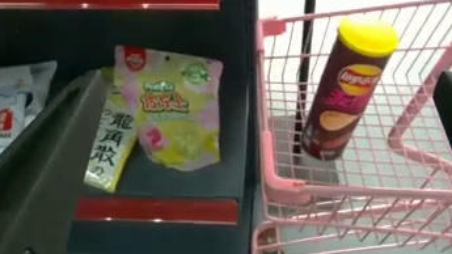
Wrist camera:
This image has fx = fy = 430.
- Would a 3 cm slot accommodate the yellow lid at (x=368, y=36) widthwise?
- No.
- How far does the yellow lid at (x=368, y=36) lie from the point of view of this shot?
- Seen from the camera, the yellow lid at (x=368, y=36) lies at a depth of 483 mm.
